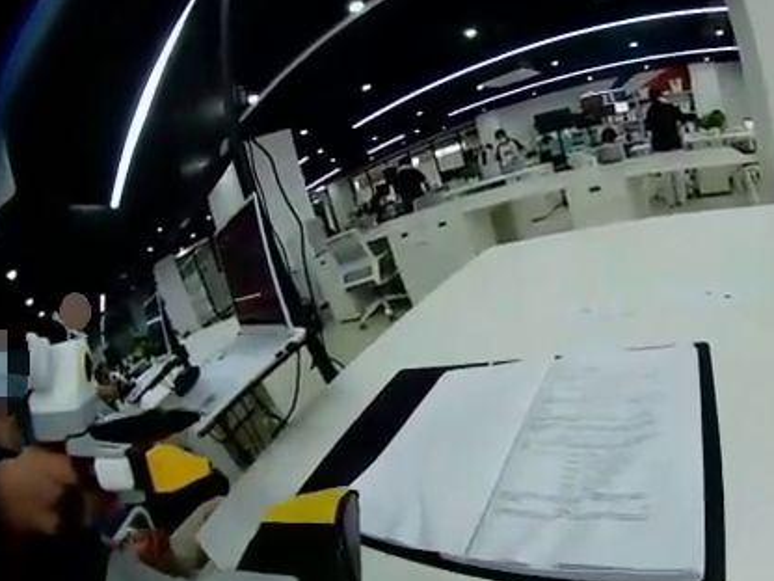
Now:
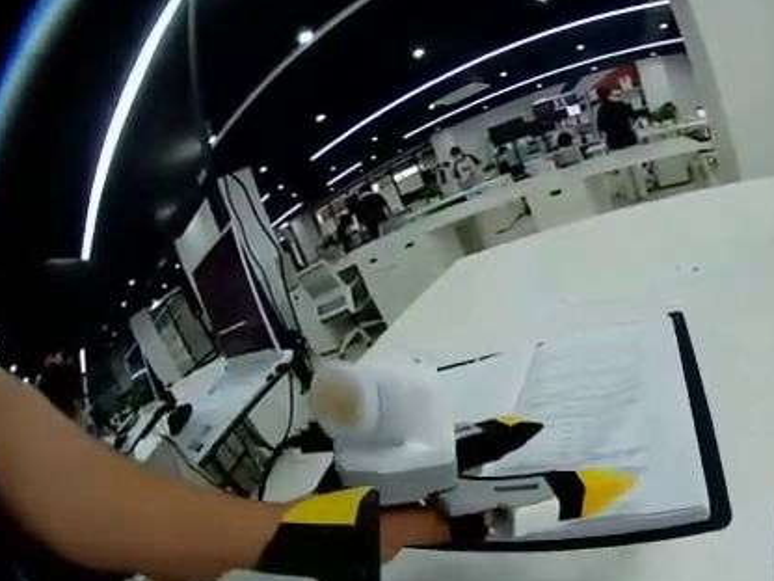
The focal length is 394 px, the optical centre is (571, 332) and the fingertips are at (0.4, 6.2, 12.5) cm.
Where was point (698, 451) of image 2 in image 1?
[703, 504]
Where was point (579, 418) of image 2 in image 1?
[587, 448]
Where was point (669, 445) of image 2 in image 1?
[674, 495]
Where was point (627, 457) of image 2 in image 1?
[630, 502]
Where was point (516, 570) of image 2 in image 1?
out of view
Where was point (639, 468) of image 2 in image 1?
[639, 517]
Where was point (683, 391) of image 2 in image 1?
[697, 435]
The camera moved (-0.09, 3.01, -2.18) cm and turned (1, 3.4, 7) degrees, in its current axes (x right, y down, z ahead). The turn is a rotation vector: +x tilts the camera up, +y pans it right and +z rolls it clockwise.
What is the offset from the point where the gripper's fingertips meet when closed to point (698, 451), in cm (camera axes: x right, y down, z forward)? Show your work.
Match in image 1: (703, 504)
Lens distortion: too large to triangulate
Estimated depth: about 28.9 cm
Right of the camera: about 10.0 cm
Down from the camera: about 9.4 cm
Offset = (right, down, depth) - fingertips = (10.0, 9.4, 28.9) - (0.4, 6.2, 12.5) = (9.6, 3.2, 16.4) cm
Would the fingertips close on that exact spot? no
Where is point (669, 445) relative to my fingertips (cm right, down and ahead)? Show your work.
Match in image 1: (674, 495)
Lens distortion: too large to triangulate
Estimated depth: about 30.5 cm
Right of the camera: about 8.0 cm
Down from the camera: about 9.3 cm
Offset = (right, down, depth) - fingertips = (8.0, 9.3, 30.5) - (0.4, 6.2, 12.5) = (7.6, 3.1, 18.0) cm
Would the fingertips close on that exact spot? no
